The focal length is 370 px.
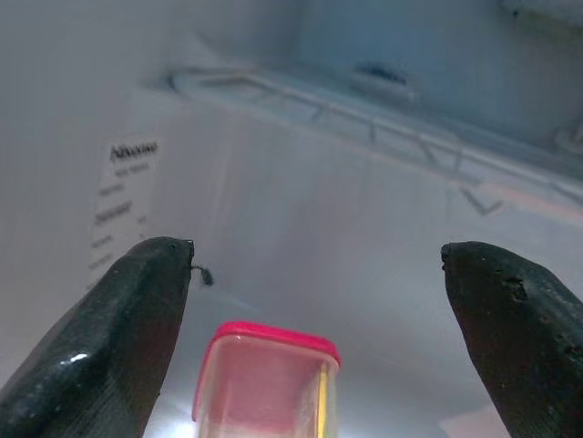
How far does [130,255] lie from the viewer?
0.079 metres

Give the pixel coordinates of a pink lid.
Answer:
(265,381)

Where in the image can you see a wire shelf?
(364,114)

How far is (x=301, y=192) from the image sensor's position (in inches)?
10.62

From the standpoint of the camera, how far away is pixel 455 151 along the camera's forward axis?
0.834ft

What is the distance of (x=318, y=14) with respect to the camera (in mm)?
358

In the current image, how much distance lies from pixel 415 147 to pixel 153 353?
0.737ft

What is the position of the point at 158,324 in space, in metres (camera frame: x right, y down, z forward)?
(-0.027, 0.022, 0.073)

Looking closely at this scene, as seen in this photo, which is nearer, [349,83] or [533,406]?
[533,406]

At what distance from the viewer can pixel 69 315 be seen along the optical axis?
63 millimetres

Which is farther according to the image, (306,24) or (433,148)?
(306,24)

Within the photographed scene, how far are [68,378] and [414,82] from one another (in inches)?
15.03

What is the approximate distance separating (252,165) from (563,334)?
0.225 m

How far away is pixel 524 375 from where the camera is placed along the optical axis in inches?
2.67

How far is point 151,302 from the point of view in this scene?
70mm

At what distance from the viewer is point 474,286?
8.5 centimetres

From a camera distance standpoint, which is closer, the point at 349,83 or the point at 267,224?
the point at 267,224

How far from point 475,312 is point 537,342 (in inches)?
0.80

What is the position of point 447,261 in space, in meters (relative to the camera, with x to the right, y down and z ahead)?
(0.042, 0.012, 0.099)
